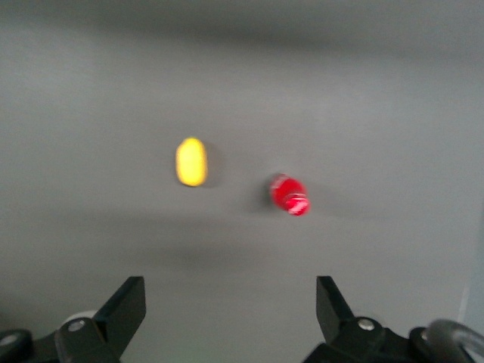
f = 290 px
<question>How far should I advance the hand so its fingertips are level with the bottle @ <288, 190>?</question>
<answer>Roughly 26.4 centimetres ahead of the tips.</answer>
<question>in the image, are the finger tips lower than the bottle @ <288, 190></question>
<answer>Yes.</answer>
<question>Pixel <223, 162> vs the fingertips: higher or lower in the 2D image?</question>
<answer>In the 2D image, pixel <223, 162> appears higher than the fingertips.</answer>
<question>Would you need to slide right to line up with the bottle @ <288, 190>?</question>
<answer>yes</answer>
